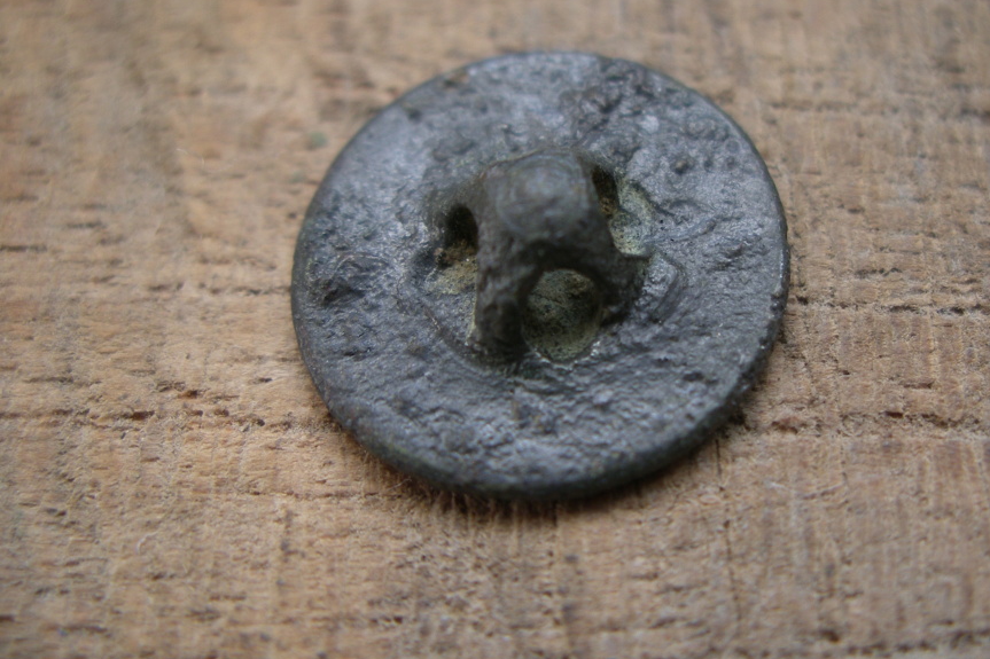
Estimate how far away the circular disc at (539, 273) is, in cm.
5.2
